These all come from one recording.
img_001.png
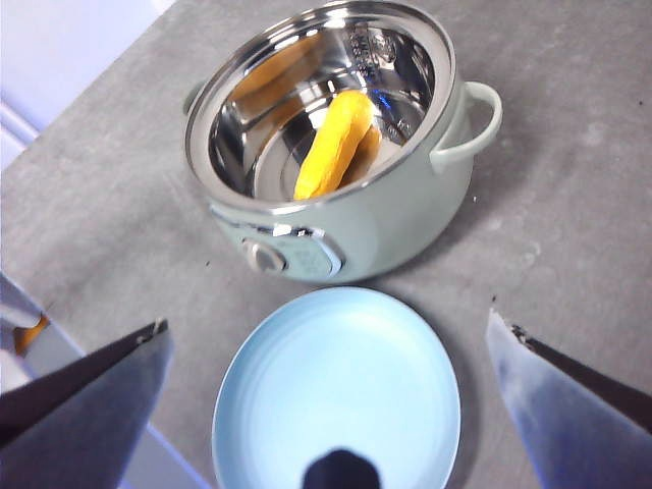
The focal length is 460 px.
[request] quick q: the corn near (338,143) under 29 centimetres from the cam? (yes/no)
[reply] No.
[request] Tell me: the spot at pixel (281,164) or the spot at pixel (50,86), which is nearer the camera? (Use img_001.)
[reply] spot at pixel (281,164)
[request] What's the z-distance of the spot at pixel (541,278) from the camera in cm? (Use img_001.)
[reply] 37.8
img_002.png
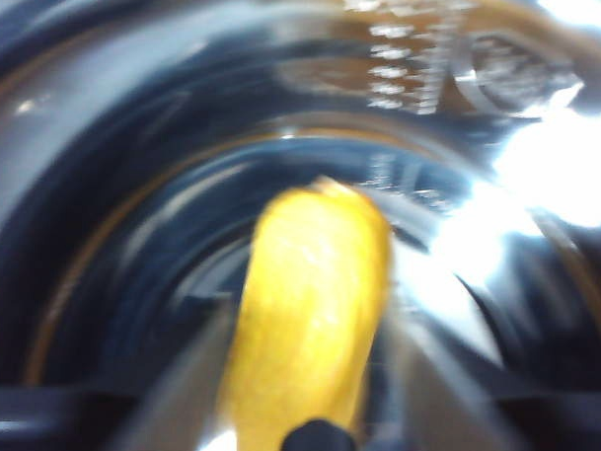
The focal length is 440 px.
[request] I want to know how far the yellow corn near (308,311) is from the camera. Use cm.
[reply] 12.1
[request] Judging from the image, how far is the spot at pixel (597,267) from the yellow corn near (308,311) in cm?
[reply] 8.1
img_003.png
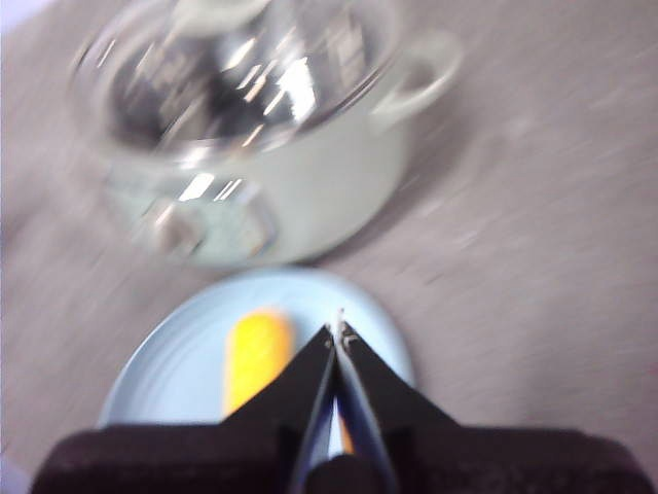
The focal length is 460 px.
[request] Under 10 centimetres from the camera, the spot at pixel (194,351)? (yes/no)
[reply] No.
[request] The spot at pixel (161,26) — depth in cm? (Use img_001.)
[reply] 82.7
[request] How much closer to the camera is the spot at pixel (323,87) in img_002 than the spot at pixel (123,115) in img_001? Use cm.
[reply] 58.4
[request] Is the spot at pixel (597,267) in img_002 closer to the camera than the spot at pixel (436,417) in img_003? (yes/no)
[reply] No.
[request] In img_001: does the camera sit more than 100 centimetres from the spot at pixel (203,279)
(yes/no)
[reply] No.
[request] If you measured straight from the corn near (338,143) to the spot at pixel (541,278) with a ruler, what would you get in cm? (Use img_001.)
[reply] 20.8
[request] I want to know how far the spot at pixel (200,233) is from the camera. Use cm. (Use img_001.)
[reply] 53.4
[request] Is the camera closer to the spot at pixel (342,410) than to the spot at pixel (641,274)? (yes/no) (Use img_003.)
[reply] Yes.
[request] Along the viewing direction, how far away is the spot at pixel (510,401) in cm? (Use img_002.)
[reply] 7.7
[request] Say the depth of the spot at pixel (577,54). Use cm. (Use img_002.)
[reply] 9.8
